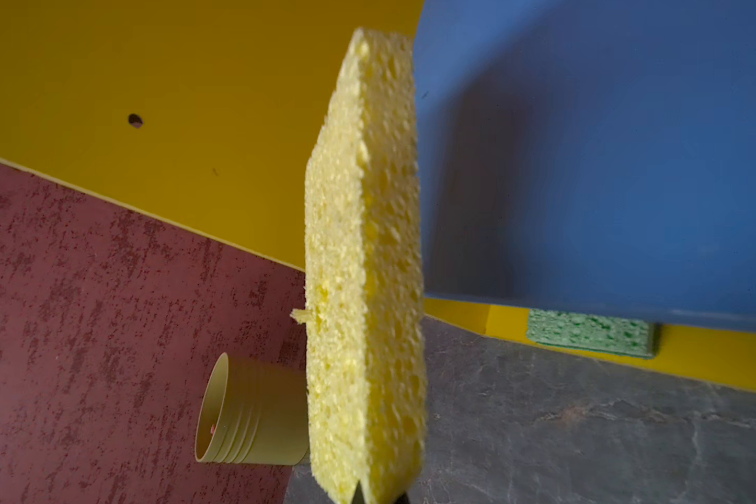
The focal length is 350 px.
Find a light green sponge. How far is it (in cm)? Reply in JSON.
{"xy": [611, 335], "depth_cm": 19.3}
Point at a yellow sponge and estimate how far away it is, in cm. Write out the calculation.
Location: (360, 315)
Edge pixels: (349, 45), (365, 502)
Size in pixels = sqrt((365 - 349)^2 + (502 - 45)^2) = 457 px
True size: about 10.5 cm
Depth = focal length * true size / size in pixels = 350 * 10.5 / 457 = 8.0 cm
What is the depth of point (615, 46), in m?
0.110
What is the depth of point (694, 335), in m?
0.178
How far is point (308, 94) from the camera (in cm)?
20.5
